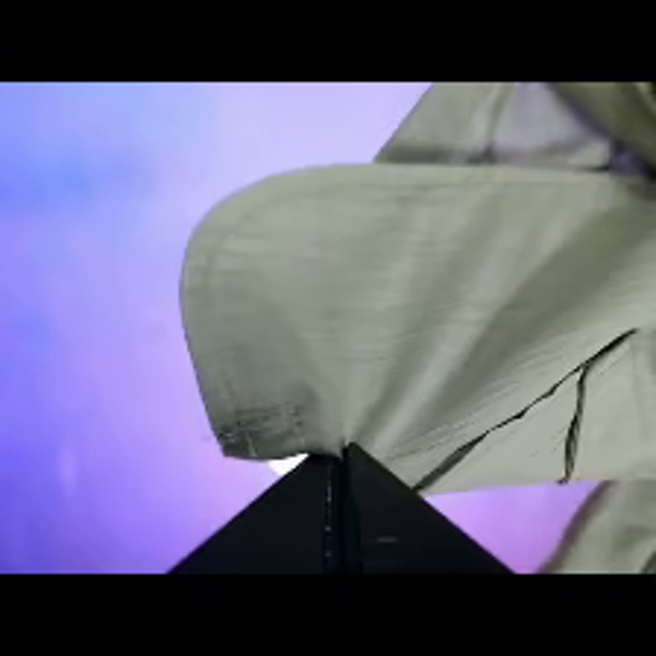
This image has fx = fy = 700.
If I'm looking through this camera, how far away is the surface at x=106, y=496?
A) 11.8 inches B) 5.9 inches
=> A) 11.8 inches
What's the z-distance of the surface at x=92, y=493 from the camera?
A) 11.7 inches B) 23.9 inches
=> A) 11.7 inches
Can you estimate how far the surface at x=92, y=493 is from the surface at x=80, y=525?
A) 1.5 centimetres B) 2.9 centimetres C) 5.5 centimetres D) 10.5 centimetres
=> A) 1.5 centimetres
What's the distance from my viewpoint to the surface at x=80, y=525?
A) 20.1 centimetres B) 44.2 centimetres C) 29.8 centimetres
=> C) 29.8 centimetres
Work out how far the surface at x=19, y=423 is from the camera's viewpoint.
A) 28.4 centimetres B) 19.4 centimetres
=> A) 28.4 centimetres
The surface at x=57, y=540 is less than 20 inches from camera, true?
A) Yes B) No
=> A) Yes
